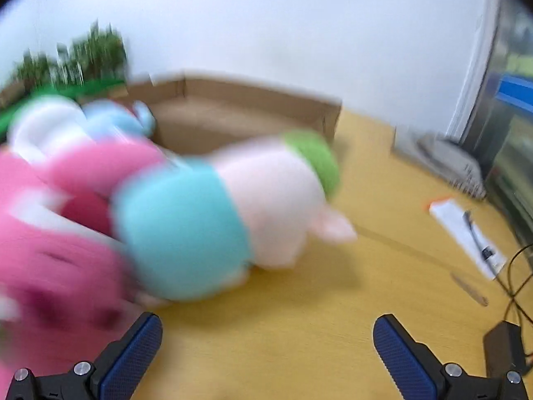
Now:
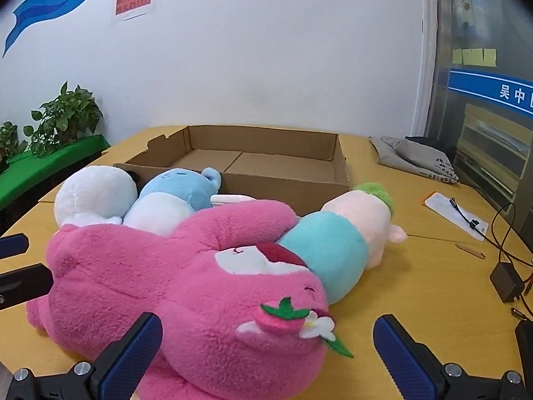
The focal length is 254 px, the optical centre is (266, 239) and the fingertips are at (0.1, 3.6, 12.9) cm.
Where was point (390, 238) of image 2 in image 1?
[318, 229]
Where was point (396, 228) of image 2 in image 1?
[335, 217]
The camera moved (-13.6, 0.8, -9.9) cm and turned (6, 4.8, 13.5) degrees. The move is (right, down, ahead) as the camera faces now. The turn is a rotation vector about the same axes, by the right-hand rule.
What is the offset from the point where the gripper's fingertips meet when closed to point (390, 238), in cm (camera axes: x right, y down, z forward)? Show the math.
In image 1: (318, 229)
Lens distortion: too large to triangulate
Depth by eye ≈ 31.3 cm
Right of the camera ≈ 16.7 cm
Down from the camera ≈ -0.1 cm
Offset = (right, down, depth) − fingertips = (16.7, -0.1, 31.3) − (0.1, 3.6, 12.9) = (16.6, -3.7, 18.4) cm
Between the fingers? no
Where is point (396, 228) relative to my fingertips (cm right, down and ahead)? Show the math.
In image 1: (335, 217)
Lens distortion: too large to triangulate
Depth by eye ≈ 31.9 cm
Right of the camera ≈ 18.0 cm
Down from the camera ≈ -1.5 cm
Offset = (right, down, depth) − fingertips = (18.0, -1.5, 31.9) − (0.1, 3.6, 12.9) = (17.9, -5.1, 19.0) cm
Between the fingers? no
